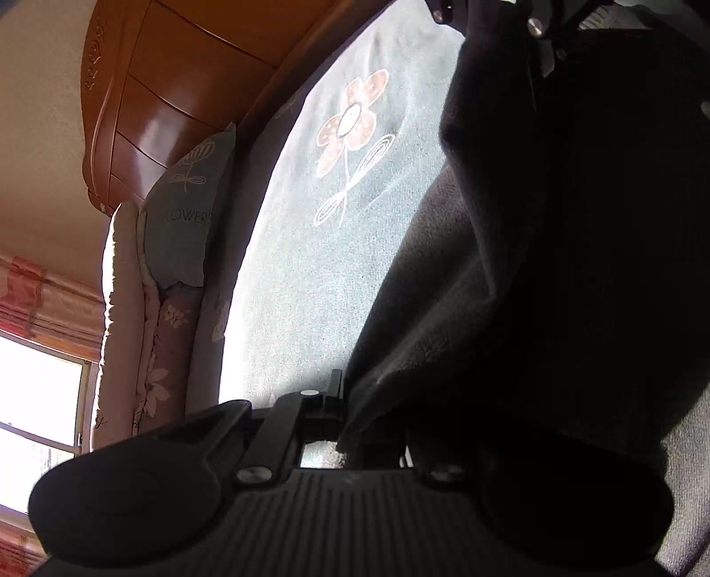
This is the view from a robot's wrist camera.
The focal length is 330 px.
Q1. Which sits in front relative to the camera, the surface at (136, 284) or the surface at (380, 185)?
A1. surface at (380, 185)

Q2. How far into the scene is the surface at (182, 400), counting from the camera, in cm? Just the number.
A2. 65.8

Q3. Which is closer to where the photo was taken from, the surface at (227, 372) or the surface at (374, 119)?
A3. surface at (374, 119)

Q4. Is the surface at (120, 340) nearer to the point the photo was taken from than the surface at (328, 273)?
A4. no

